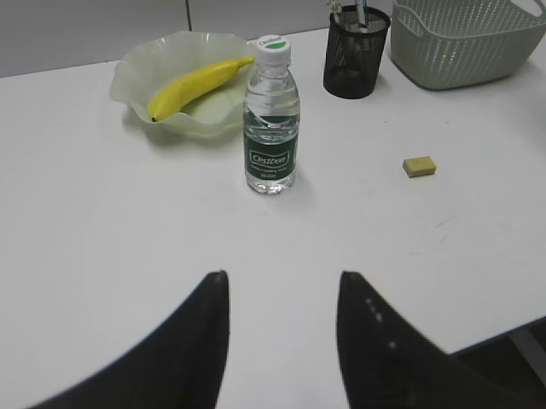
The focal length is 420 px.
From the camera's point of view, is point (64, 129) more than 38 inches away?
no
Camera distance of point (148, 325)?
Close to 14.4 inches.
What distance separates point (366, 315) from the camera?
3.6 inches or so.
